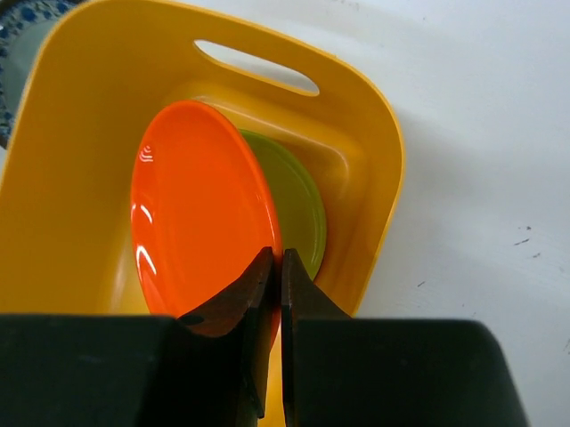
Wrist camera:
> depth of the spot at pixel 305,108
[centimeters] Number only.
24.4
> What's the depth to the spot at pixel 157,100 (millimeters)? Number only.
271
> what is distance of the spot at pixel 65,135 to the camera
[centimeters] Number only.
21.5
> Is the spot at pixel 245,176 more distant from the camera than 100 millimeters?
yep
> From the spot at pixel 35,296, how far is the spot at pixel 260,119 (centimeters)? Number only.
20.4
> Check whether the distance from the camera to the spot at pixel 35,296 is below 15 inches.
yep
